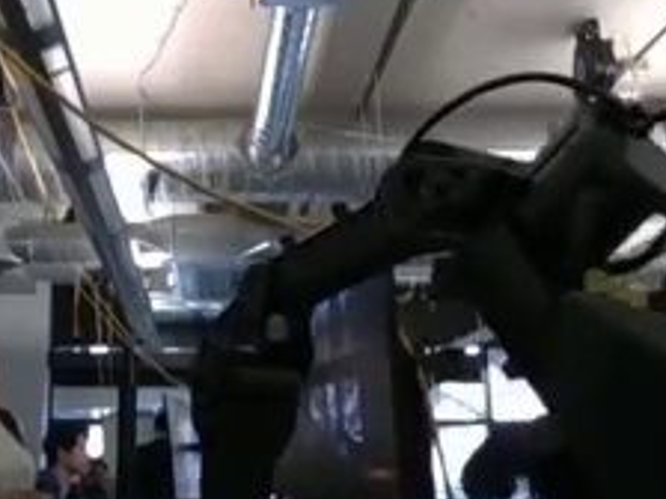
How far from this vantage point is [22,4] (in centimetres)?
206.5

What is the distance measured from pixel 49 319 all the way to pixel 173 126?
5.232 ft

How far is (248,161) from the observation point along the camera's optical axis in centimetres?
400.0

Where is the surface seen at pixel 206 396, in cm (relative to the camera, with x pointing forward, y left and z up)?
(74.2, 9.8, -11.1)

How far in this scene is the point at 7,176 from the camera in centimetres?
400.6

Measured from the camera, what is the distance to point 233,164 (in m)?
4.009

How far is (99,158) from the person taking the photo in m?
3.533

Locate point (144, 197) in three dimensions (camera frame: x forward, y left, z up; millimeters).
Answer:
(4492, 894, 243)

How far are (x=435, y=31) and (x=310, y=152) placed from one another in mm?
752

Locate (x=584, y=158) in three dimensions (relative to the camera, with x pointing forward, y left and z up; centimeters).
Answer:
(52.6, -12.7, 4.8)

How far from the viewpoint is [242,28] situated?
335.0 centimetres

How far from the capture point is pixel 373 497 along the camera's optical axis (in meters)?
1.329

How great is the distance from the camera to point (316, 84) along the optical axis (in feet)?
13.047

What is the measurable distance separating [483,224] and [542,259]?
1.60 inches

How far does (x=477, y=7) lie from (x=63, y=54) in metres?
1.597

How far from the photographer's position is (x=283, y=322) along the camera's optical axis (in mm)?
742
